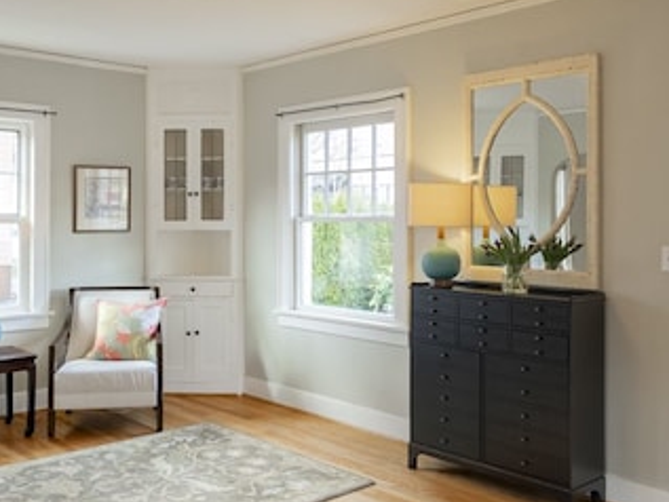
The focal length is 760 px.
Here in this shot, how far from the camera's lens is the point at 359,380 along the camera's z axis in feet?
16.6

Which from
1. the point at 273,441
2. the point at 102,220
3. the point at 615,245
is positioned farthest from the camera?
the point at 102,220

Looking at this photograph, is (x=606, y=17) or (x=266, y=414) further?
(x=266, y=414)

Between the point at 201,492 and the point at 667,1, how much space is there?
3172 millimetres

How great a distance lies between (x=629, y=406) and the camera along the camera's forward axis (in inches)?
151

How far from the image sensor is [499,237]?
423 centimetres

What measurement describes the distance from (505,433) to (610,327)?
723 millimetres

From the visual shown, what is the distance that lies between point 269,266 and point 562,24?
2.59 metres

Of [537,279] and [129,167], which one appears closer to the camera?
[537,279]

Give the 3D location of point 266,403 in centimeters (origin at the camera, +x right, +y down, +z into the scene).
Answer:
(-51, 112, 555)

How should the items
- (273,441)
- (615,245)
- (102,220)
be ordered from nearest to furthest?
(615,245) < (273,441) < (102,220)

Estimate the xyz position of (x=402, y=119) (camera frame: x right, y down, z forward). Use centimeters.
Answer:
(40, -81, 476)

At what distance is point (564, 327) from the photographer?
366cm

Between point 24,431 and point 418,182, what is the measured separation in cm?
293

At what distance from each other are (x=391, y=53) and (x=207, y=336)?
2465 millimetres

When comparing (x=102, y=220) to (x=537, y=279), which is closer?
(x=537, y=279)

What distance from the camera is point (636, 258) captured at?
12.5 feet

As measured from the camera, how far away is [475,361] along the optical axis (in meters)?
3.96

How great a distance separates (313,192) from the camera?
5433 mm

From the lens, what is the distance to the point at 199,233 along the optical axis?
6028mm

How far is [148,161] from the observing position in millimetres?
5710

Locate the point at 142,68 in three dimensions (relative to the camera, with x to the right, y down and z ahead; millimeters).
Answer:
(-1477, -1400, 5668)

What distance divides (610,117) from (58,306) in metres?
3.73
